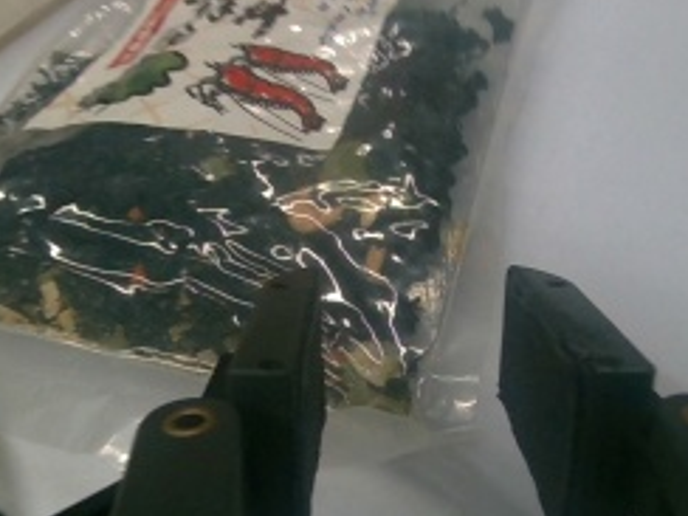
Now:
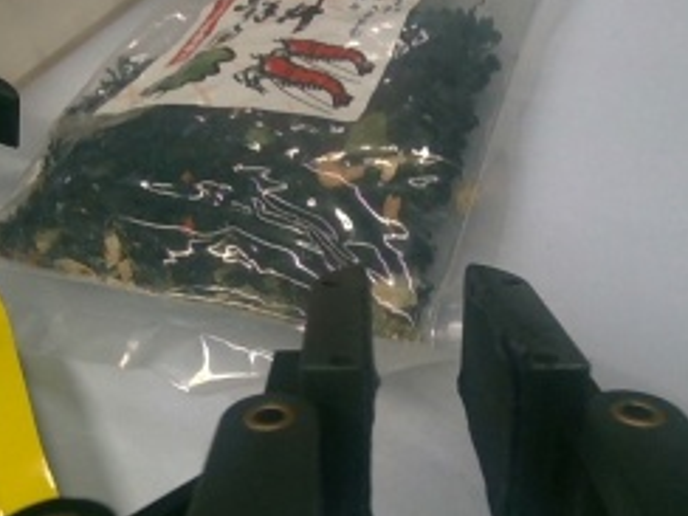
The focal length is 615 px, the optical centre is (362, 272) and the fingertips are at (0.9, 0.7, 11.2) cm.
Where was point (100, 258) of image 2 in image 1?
[36, 305]
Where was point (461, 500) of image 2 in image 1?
out of view
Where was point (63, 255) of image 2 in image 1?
out of view
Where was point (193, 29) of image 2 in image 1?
[138, 22]
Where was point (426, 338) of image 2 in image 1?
[418, 417]
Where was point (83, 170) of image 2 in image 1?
[11, 200]
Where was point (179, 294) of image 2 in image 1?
[131, 356]
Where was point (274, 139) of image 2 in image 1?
[236, 170]
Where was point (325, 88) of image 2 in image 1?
[293, 108]
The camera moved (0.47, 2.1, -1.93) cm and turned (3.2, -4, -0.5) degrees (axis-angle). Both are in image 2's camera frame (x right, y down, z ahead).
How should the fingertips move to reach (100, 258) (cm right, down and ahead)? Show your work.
Match in image 1: (36, 305)
Lens distortion: small
Without the rotation = (36, 305) rotated by (-3.2, 4, 0.5) degrees = (87, 335)
Parallax in y = 335 - 258 = 77 px
Pixels from centre = 335 - 272 = 63 px
Depth = (focal length * move down - pixels from centre * move ahead) / parallax = (615 * 2.1 - 63 * (-1.93)) / 77 = (1291.5 - (-121.59)) / 77 = 1413.09 / 77 = 18.4 cm
Right of the camera = (x - centre x) * depth / focal length = (100 - 362) * 18.4 / 615 = -7.8 cm
Down from the camera = (y - centre y) * depth / focal length = (258 - 272) * 18.4 / 615 = -0.4 cm
Offset = (right, down, depth) - fingertips = (-7.8, -0.4, 18.4) - (0.9, 0.7, 11.2) = (-8.7, -1.1, 7.2) cm
Would the fingertips close on that exact spot? no
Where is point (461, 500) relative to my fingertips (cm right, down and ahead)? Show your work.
Match in image 1: out of view, so can't triangulate
Depth by eye: about 12.7 cm
Right of the camera = (x - centre x) * depth / focal length = (461 - 362) * 12.7 / 615 = 2.0 cm
Down from the camera = (y - centre y) * depth / focal length = (500 - 272) * 12.7 / 615 = 4.7 cm
Offset = (right, down, depth) - fingertips = (2.0, 4.7, 12.7) - (0.9, 0.7, 11.2) = (1.1, 4.0, 1.5) cm
Would the fingertips close on that exact spot? no
